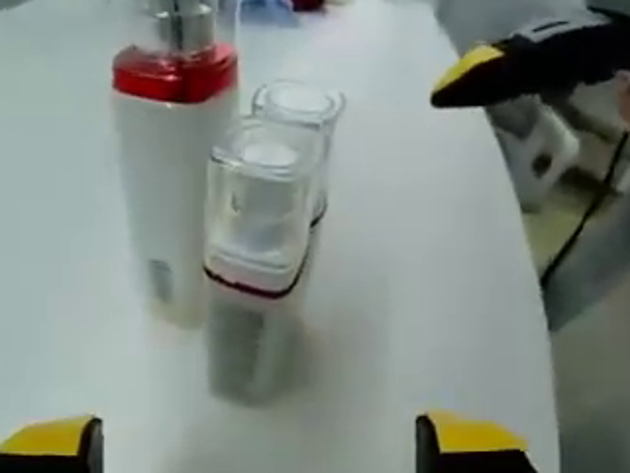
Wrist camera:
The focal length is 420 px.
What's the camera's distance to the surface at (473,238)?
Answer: 300 millimetres
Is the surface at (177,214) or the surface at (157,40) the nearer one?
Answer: The surface at (157,40)
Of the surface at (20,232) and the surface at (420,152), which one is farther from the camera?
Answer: The surface at (420,152)
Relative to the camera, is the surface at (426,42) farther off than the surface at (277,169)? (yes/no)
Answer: Yes
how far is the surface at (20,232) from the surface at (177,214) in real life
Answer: 153 millimetres
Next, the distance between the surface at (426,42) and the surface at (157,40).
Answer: 818 millimetres
